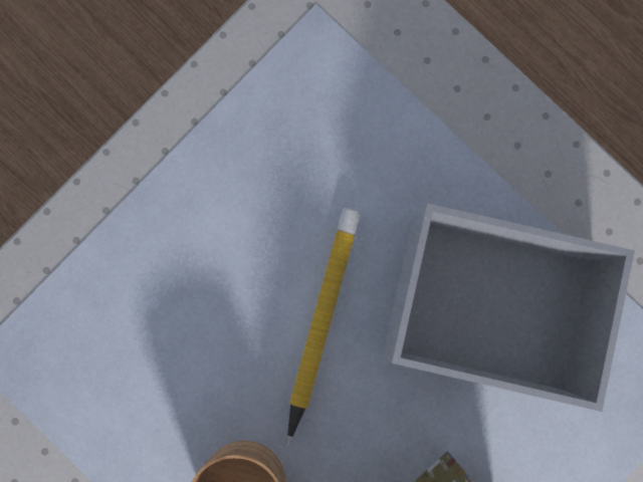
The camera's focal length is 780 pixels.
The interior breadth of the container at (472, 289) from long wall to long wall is 8.0cm.
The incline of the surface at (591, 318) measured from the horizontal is 90°.
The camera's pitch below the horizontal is 86°.
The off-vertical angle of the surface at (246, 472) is 90°.
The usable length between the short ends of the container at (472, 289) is 10.6cm.
